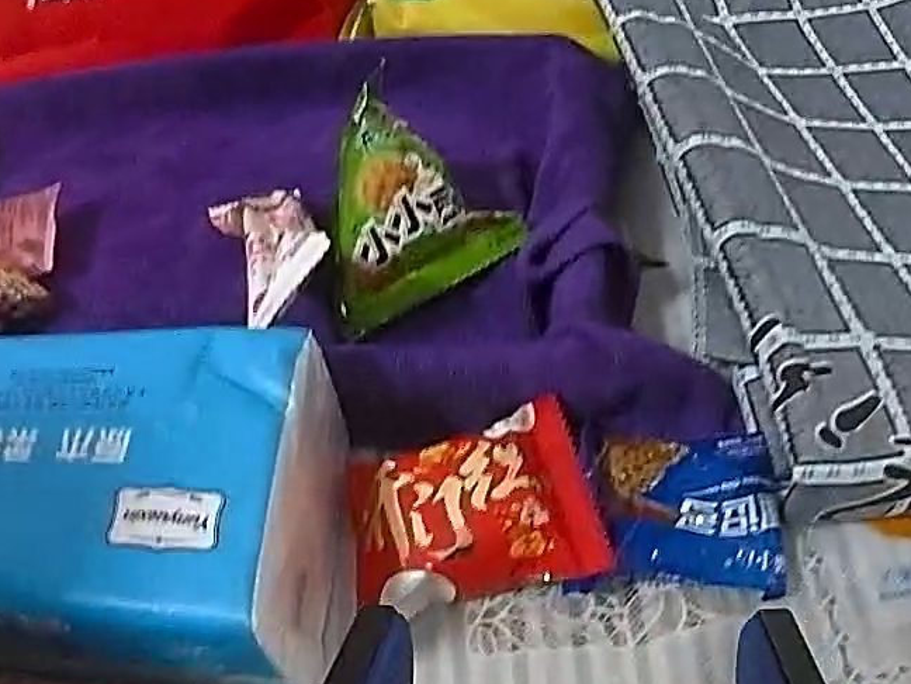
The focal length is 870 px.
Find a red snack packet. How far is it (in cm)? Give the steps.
Location: (474, 522)
Endpoints: (358, 552), (589, 482)
Apparent size = sqrt((589 - 358)**2 + (552 - 482)**2) = 241 px
Real size ~ 6.5 cm
Depth = focal length * real size / apparent size = 870 * 6.5 / 241 = 23.5 cm
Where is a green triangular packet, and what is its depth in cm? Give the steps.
Location: (404, 220)
Endpoints: (335, 285), (444, 164)
Apparent size = sqrt((444 - 335)**2 + (285 - 164)**2) = 163 px
Real size ~ 5.5 cm
Depth = focal length * real size / apparent size = 870 * 5.5 / 163 = 29.4 cm
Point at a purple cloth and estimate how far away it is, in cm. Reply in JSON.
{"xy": [474, 368], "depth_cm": 24.1}
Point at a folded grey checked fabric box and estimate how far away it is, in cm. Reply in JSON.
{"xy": [910, 213], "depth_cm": 30.8}
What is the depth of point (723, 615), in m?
0.23
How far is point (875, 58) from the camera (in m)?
0.38
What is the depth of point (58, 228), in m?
0.33
